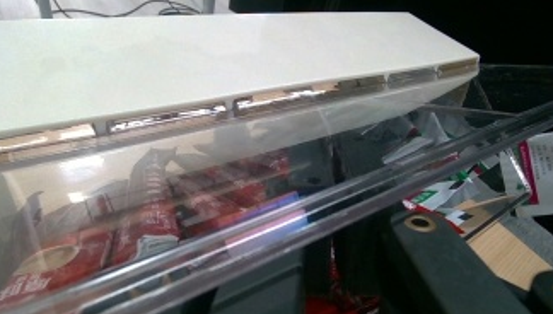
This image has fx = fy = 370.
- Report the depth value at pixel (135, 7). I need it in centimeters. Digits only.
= 213.7
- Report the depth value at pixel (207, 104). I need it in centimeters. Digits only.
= 13.5
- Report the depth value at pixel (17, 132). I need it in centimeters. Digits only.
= 10.6
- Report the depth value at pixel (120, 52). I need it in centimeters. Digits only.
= 14.2
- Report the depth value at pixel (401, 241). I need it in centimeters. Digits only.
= 6.9
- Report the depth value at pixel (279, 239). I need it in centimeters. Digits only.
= 6.7
